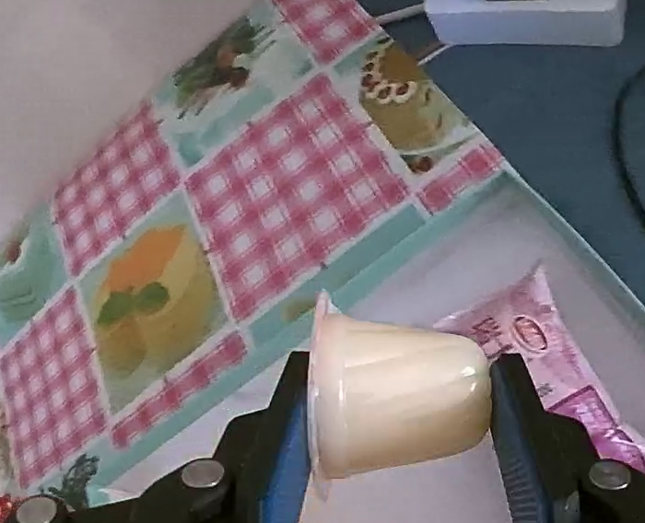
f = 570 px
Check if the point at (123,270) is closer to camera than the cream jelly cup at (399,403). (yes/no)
no
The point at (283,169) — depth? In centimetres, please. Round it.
35 centimetres
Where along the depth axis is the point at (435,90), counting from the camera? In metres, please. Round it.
0.32 metres
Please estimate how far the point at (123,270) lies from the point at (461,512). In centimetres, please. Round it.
28 centimetres
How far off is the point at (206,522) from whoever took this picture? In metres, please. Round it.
0.07 metres
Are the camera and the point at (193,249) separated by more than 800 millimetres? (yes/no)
no
